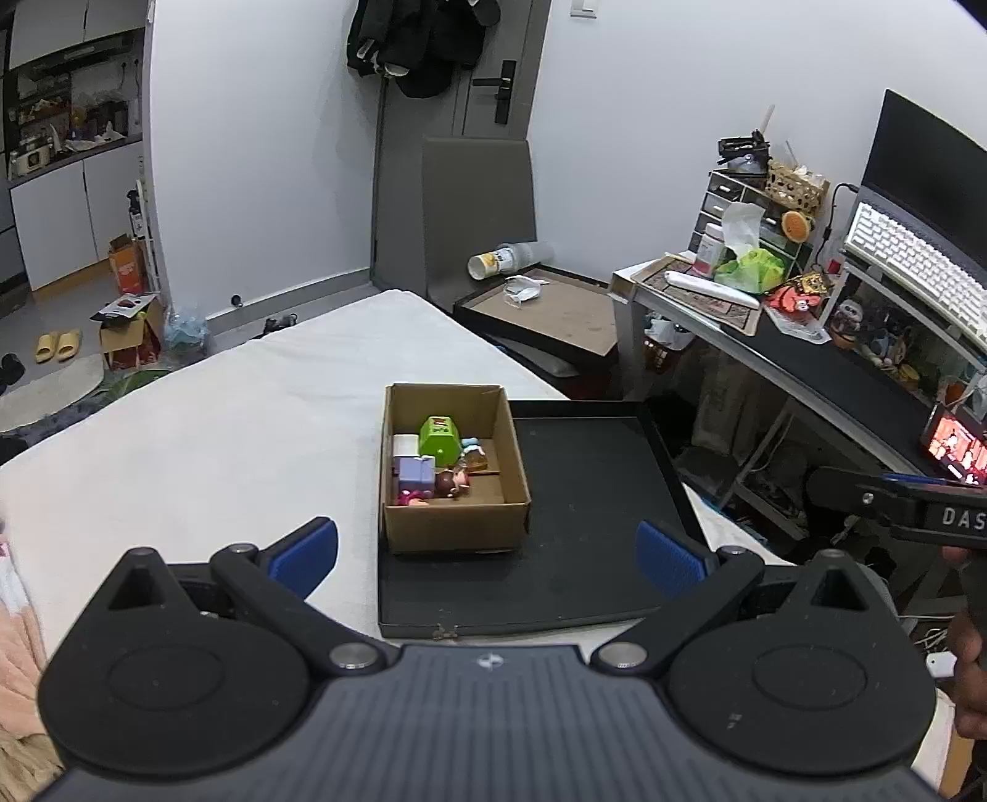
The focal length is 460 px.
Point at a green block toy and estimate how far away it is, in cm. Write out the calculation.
Position in the image: (440, 435)
Edge pixels: (440, 416), (440, 467)
Size in pixels = 467 - 416 = 51 px
Actual size ≈ 6.6 cm
Distance from the camera = focal length · actual size / size in pixels = 460 · 6.6 / 51 = 59.5 cm
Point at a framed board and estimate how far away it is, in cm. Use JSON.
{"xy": [549, 306], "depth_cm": 103.9}
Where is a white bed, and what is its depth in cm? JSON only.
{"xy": [216, 445], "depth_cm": 56.9}
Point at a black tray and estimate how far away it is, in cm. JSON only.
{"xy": [593, 494], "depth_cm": 59.4}
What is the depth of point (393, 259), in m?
1.777
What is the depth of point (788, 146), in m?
0.656
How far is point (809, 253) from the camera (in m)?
0.704
